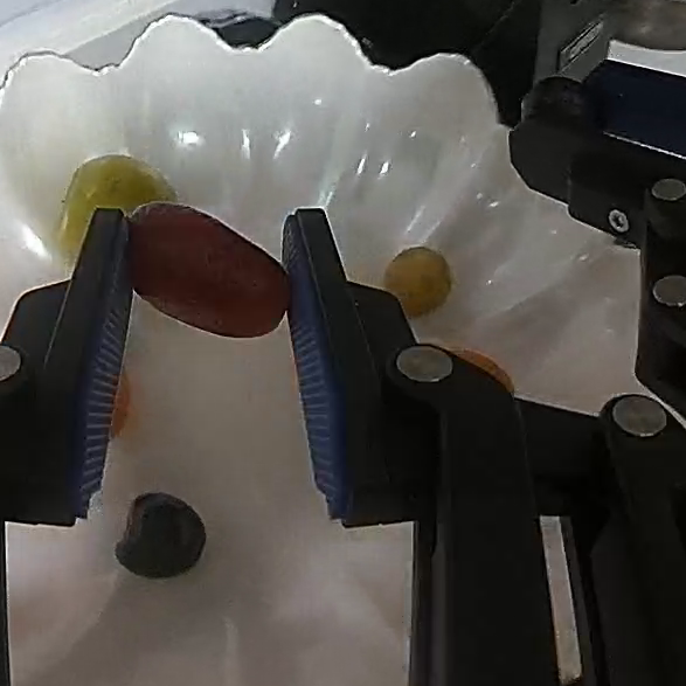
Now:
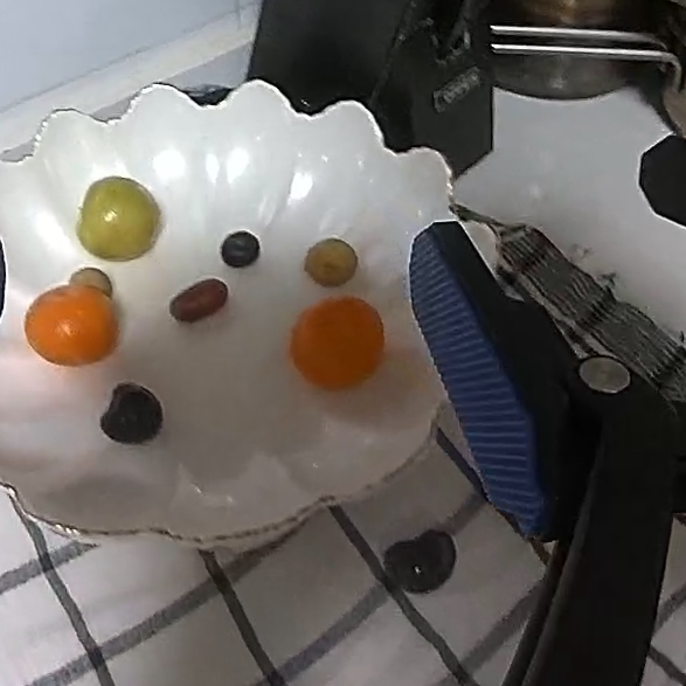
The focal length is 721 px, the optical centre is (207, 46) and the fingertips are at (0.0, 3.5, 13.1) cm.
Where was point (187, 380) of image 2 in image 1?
[235, 481]
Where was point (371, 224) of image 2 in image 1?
[471, 228]
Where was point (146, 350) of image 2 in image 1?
[175, 430]
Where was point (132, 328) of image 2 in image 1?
[153, 393]
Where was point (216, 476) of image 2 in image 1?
[284, 646]
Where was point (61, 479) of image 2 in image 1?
[63, 650]
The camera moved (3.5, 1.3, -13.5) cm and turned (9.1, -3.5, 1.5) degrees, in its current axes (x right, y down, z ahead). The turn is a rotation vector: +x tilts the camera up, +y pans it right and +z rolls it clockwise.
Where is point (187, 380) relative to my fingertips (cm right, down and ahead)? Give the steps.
Match in image 1: (235, 481)
Lens distortion: large, but it has little effect on this depth
Corrected for the turn = (235, 481) rotated by (-9.1, 3.5, -1.5) degrees = (300, 657)
Shift in y = 657 - 380 = 277 px
Pixels from centre = 657 - 46 = 611 px
Depth = (focal length * move down - pixels from centre * move ahead) / shift = (721 * 1.3 - 611 * (-13.5)) / 277 = (937.3 - (-8248.5)) / 277 = 9185.8 / 277 = 33.2 cm
Right of the camera ~ -1.0 cm
Down from the camera ~ 16.6 cm
Offset = (right, down, depth) - fingertips = (-1.0, 16.6, 33.2) - (0.0, 3.5, 13.1) = (-1.0, 13.1, 20.1) cm
Between the fingers? no
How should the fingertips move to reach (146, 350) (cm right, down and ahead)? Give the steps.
Match in image 1: (175, 430)
Lens distortion: large, but it has little effect on this depth
Corrected for the turn = (175, 430) rotated by (-9.1, 3.5, -1.5) degrees = (231, 592)
Shift in y = 592 - 350 = 242 px
Pixels from centre = 592 - 46 = 546 px
Depth = (focal length * move down - pixels from centre * move ahead) / shift = (721 * 1.3 - 546 * (-13.5)) / 242 = (937.3 - (-7371)) / 242 = 8308.3 / 242 = 34.3 cm
Right of the camera ~ -3.1 cm
Down from the camera ~ 15.4 cm
Offset = (right, down, depth) - fingertips = (-3.1, 15.4, 34.3) - (0.0, 3.5, 13.1) = (-3.1, 11.9, 21.2) cm
Between the fingers? no
